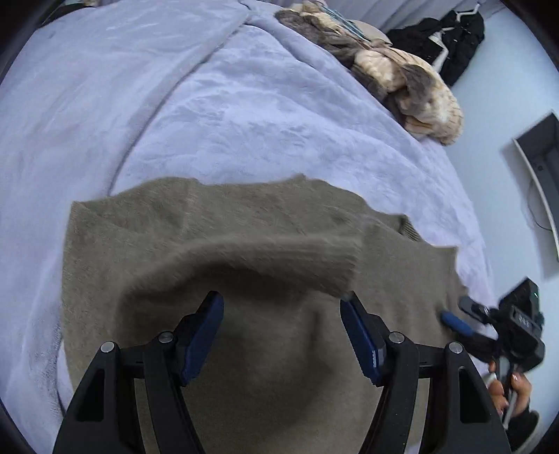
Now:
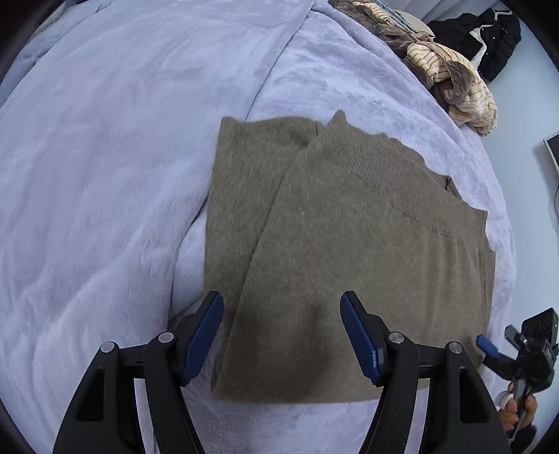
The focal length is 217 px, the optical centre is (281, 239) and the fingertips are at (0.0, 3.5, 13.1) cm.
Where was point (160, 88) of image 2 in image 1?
[38, 159]
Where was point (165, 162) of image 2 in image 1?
[34, 260]
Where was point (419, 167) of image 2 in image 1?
[358, 215]
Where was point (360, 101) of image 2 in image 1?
[269, 132]
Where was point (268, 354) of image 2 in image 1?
out of view
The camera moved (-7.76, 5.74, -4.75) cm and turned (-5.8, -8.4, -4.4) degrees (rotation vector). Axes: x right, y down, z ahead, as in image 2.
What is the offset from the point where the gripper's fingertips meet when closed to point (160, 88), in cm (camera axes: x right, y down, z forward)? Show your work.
In image 1: (38, 159)
Lens distortion: too large to triangulate
Estimated depth ≈ 15.6 cm
Right of the camera ≈ -12.5 cm
Down from the camera ≈ -15.7 cm
From the fingertips = (right, down, depth) − fingertips = (-12.5, -15.7, 15.6) − (0.0, 3.5, 13.1) = (-12.5, -19.2, 2.5) cm
Between the fingers? no
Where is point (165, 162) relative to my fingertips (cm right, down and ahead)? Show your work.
In image 1: (34, 260)
Lens distortion: too large to triangulate
Estimated depth ≈ 15.1 cm
Right of the camera ≈ -9.6 cm
Down from the camera ≈ -6.4 cm
From the fingertips = (right, down, depth) − fingertips = (-9.6, -6.4, 15.1) − (0.0, 3.5, 13.1) = (-9.6, -9.9, 2.0) cm
Between the fingers? no
